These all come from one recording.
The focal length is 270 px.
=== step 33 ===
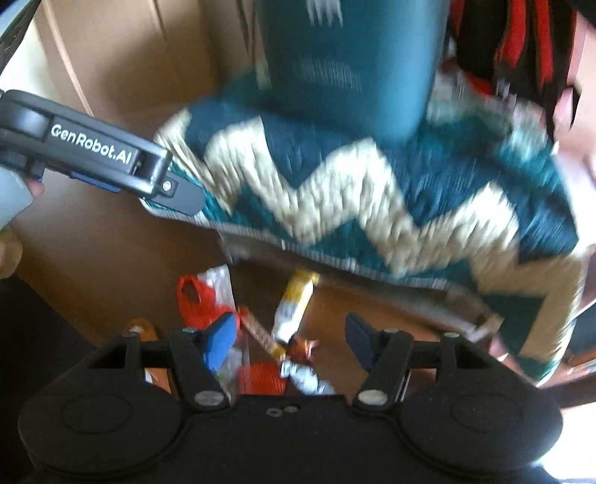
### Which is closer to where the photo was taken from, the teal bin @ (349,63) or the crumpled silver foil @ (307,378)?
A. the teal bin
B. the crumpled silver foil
A

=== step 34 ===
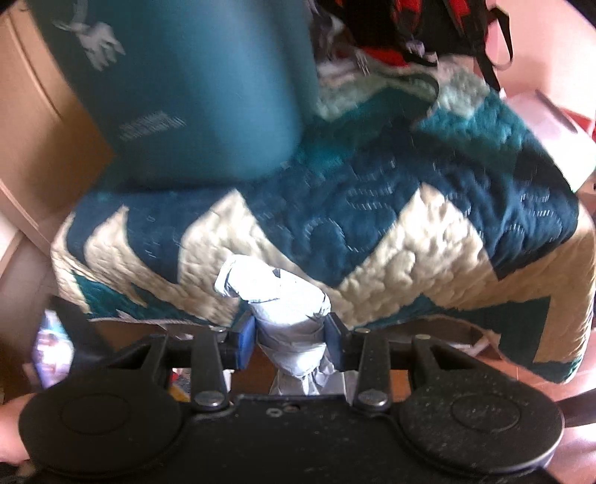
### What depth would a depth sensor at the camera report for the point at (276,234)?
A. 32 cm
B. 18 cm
B

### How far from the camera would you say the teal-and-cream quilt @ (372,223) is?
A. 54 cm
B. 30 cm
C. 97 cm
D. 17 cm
D

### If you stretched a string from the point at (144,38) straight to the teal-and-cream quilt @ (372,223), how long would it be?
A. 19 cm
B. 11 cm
A

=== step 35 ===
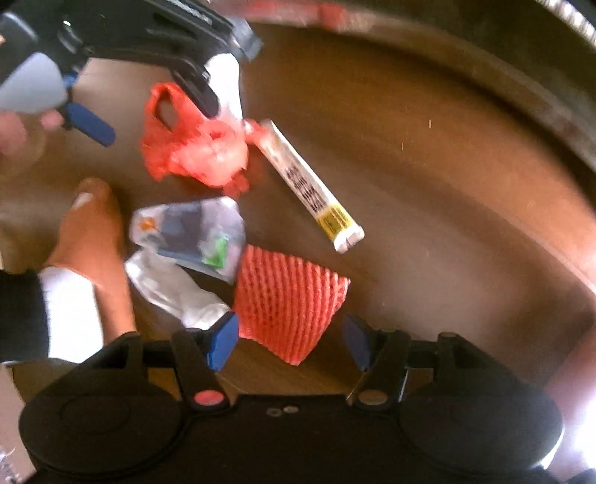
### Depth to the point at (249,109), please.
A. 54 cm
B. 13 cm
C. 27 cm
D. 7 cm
C

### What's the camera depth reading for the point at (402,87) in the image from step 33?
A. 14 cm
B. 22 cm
B

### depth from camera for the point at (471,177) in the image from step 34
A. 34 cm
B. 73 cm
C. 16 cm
C

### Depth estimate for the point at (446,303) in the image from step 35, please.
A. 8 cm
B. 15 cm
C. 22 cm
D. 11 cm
C

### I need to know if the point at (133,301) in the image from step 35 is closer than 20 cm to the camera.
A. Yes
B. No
B

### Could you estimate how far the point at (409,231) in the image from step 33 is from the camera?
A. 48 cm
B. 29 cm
B

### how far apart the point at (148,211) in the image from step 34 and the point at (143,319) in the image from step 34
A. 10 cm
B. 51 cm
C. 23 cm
C

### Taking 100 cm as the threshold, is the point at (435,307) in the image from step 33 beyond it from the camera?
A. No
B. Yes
A

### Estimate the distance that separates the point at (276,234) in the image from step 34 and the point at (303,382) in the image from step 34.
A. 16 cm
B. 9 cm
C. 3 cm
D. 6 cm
B

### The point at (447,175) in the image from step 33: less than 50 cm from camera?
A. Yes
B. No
A

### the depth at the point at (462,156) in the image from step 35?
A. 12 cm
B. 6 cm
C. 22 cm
C

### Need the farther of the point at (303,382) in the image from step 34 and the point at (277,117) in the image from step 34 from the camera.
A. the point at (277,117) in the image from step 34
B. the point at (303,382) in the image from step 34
A

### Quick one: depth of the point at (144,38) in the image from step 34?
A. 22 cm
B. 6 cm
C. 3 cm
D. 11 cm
D

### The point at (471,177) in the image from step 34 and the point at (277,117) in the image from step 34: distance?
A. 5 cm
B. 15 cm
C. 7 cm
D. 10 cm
B

